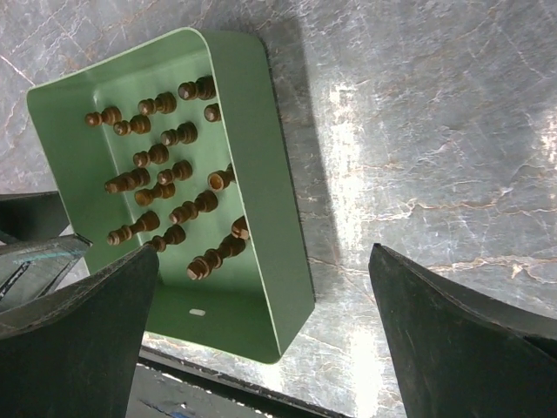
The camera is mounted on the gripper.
the green tray at pixel <254, 300> camera distance	30.1 centimetres
TCP lateral offset to the green tray at pixel <254, 300>	Left 0.8 centimetres
